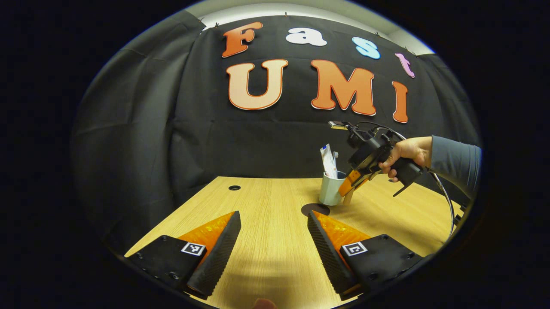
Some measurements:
Which is farther out, the spot at pixel [245, 177] or the spot at pixel [270, 199]?
=> spot at pixel [245, 177]
the depth at the wooden desktop at pixel [267, 215]? Measure in centimeters.
=> 39.3
Depth reading at the spot at pixel [255, 167]? Measure in centimeters.
=> 69.8
distance from camera to the spot at pixel [375, 219]? Measure in centimeters.
=> 30.2
How distant is the spot at pixel [380, 151] from the wooden desktop at pixel [267, 215]? Measure in centimeters.
=> 37.1
